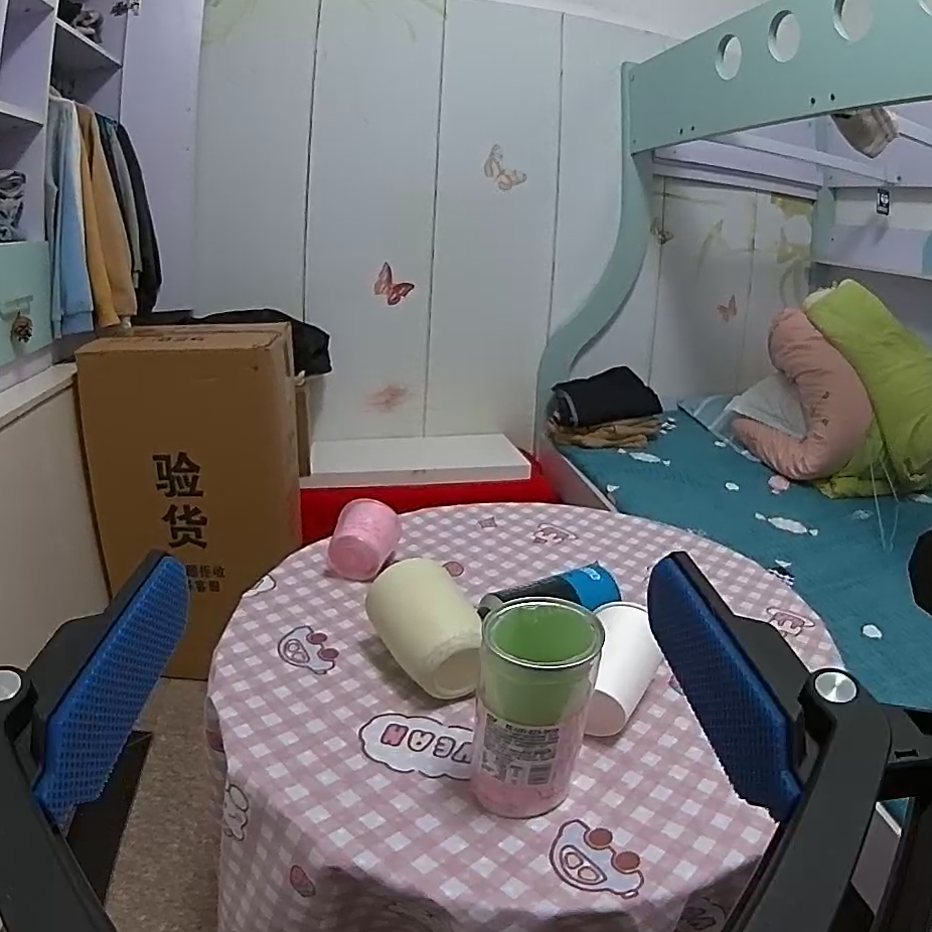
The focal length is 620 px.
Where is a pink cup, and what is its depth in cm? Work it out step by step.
Location: (361, 537)
Edges: (350, 580), (378, 501)
Size in pixels = √((378 − 350)² + (580 − 501)²) = 84 px
Actual size ≈ 8.5 cm
Distance from the camera = focal length × actual size / size in pixels = 620 × 8.5 / 84 = 62.7 cm
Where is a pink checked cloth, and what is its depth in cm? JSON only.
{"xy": [417, 824], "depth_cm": 30.1}
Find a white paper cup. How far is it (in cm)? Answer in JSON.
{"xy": [618, 668], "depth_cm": 37.3}
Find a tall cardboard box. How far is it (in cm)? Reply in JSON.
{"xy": [190, 483], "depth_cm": 119.9}
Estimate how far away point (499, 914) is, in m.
0.237
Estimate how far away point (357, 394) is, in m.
1.920
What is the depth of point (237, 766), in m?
0.340
